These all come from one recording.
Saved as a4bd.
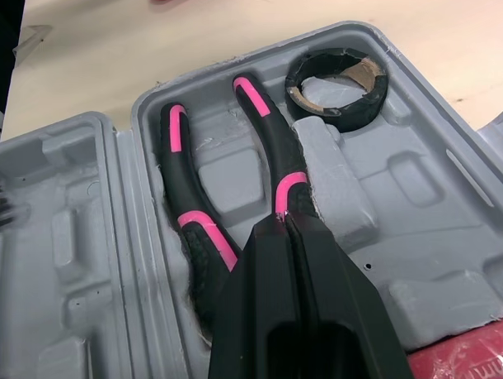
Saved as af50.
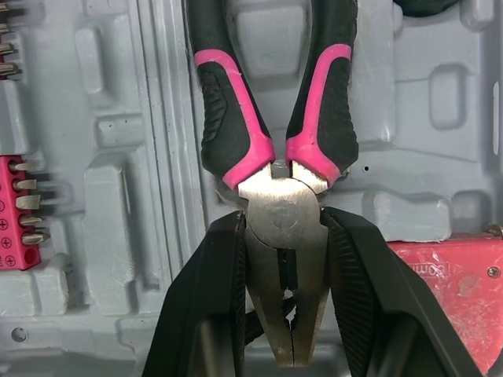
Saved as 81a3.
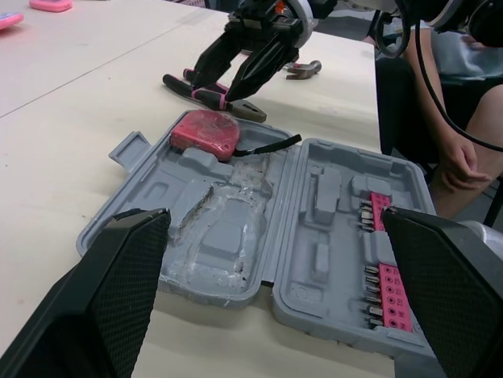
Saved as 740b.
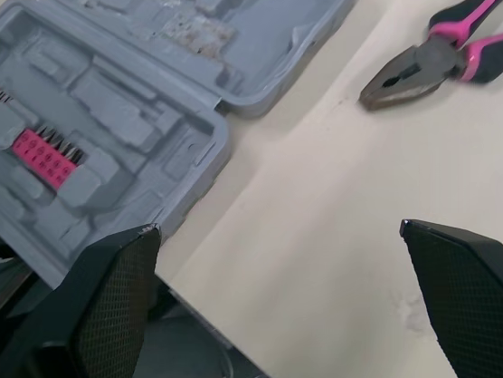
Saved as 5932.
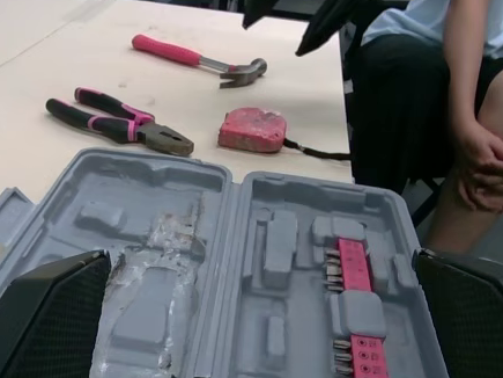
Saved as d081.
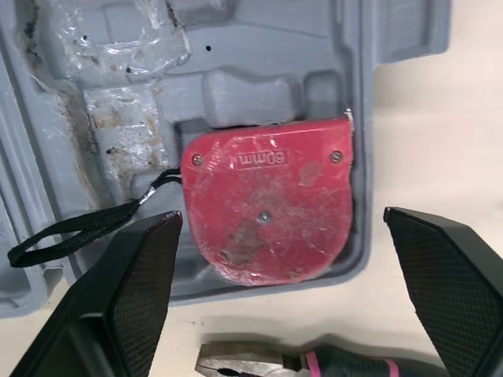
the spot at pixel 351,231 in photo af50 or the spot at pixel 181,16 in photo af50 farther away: The spot at pixel 181,16 in photo af50.
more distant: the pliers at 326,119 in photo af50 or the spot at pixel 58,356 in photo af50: The spot at pixel 58,356 in photo af50.
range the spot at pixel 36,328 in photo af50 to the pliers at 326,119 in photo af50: 16 cm.
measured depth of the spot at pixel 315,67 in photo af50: 9 cm.
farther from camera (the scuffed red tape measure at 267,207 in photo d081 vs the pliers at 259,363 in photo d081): The pliers.
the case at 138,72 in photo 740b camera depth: 21 cm.
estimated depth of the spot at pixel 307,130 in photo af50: 9 cm.
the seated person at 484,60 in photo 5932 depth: 94 cm.
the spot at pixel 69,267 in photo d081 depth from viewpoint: 12 cm.
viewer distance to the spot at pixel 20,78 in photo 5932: 49 cm.
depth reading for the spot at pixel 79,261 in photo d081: 12 cm.
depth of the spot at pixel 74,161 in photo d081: 11 cm.
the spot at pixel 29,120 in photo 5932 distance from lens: 42 cm.
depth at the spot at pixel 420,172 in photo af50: 11 cm.
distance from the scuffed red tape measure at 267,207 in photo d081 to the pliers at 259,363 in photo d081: 8 cm.
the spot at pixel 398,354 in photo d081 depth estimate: 16 cm.
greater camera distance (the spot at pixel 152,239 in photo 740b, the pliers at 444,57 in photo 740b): The pliers at 444,57 in photo 740b.
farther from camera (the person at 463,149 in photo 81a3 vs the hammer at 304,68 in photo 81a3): The person.
